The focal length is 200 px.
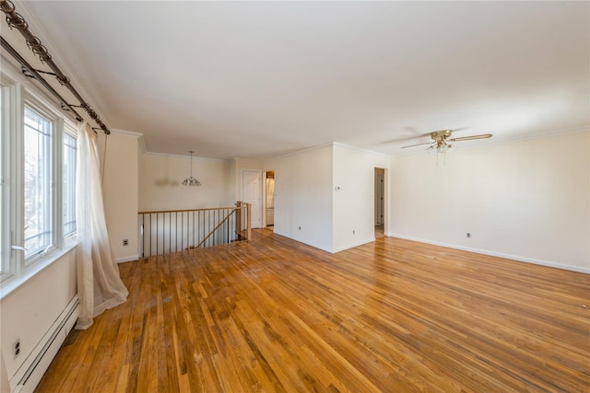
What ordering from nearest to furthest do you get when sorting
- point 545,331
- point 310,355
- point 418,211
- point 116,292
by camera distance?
1. point 310,355
2. point 545,331
3. point 116,292
4. point 418,211

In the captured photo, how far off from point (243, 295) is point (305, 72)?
263cm

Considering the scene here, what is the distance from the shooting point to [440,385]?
1.40 m

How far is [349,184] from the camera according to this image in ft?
15.3

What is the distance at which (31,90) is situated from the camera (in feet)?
4.77

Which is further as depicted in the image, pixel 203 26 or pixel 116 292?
pixel 116 292

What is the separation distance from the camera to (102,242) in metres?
2.36

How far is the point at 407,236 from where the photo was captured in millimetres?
5539

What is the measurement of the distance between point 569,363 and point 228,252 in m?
4.57

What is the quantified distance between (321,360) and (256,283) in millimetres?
1499

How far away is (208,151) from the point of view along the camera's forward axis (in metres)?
5.26

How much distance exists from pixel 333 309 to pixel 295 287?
67 cm

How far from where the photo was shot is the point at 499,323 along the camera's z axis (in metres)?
2.07

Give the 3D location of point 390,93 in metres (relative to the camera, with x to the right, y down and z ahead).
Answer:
(1.02, -1.10, 2.09)

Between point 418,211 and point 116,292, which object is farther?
point 418,211

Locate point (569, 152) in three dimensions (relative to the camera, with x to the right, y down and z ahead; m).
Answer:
(4.69, -0.76, 3.36)

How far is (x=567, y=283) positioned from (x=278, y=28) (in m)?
5.08

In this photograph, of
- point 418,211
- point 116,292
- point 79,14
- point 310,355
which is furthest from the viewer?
point 418,211

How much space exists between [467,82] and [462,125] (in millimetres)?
1542

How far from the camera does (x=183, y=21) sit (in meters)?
1.22

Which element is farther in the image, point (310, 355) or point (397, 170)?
point (397, 170)

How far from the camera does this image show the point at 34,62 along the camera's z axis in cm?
149

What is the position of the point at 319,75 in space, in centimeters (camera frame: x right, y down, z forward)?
(22, -109, 178)
